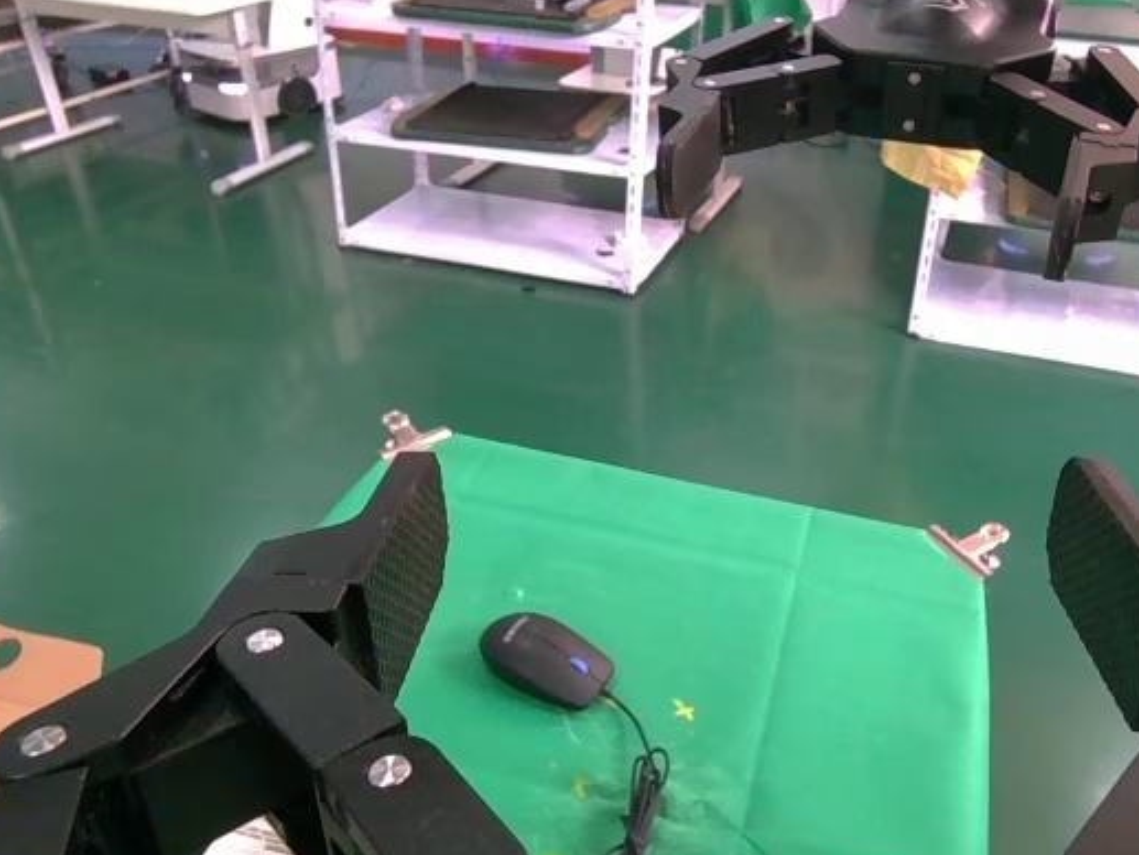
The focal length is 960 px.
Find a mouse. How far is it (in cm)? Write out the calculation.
Pixel: (540, 657)
Edges: (489, 626), (601, 693)
Size in pixels = √((601 − 489)² + (693 − 626)²) = 131 px
Real size ≈ 10.5 cm
Distance from the camera = focal length × real size / size in pixels = 960 × 10.5 / 131 = 76.9 cm
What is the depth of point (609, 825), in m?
0.650
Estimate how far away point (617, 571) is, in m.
0.856
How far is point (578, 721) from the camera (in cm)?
71.8
